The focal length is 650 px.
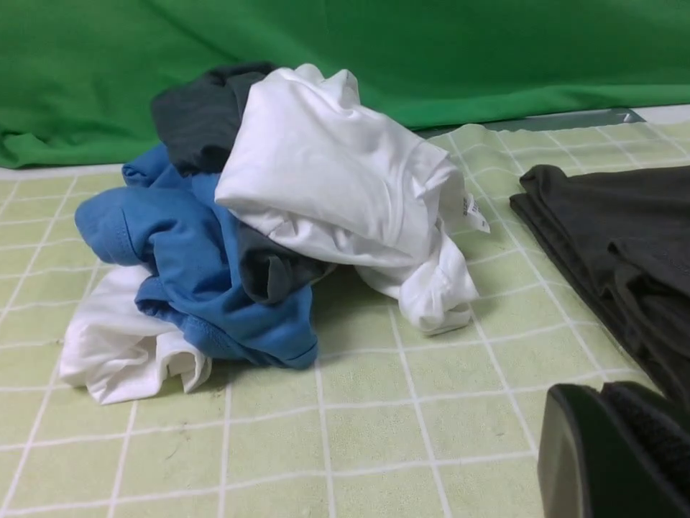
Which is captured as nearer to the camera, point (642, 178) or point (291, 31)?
point (642, 178)

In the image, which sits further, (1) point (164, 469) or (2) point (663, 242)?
(2) point (663, 242)

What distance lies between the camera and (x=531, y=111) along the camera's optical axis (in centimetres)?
62.9

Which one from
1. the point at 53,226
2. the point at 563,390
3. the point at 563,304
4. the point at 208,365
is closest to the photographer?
the point at 563,390

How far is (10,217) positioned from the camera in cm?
50.6

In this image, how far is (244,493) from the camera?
280 millimetres

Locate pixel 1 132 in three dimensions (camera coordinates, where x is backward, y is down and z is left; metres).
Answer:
(-0.614, -0.118, 0.323)

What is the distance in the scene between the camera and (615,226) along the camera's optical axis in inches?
17.00

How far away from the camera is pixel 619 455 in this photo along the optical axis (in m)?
0.092

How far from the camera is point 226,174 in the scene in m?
0.347

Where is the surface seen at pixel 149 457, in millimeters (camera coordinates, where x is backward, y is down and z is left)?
(-299, 91, 90)

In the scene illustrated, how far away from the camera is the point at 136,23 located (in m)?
0.577

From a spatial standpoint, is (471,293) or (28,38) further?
(28,38)

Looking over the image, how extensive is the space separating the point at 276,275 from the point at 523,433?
140 millimetres

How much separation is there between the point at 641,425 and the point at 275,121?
29.6 cm

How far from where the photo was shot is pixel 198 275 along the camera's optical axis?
327 mm

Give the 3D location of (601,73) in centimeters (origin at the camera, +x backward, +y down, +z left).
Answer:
(-63.6, -18.0, -24.9)

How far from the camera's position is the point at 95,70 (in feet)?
1.942

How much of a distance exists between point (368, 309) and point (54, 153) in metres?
0.365

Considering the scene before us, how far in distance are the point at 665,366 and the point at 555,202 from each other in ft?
0.566

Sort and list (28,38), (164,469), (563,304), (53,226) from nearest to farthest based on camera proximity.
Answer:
(164,469) < (563,304) < (53,226) < (28,38)

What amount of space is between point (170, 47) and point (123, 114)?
7.8 cm

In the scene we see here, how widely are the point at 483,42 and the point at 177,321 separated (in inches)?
16.60
